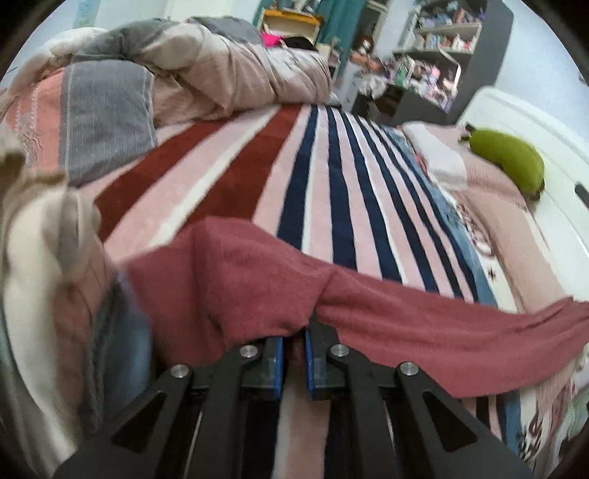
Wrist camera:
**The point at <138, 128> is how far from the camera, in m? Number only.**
0.287

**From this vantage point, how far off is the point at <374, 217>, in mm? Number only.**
353

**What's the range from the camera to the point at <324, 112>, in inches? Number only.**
32.3

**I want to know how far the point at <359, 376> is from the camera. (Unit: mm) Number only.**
61

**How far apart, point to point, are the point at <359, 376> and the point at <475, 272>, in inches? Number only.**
17.3

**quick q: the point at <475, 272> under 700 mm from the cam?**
yes

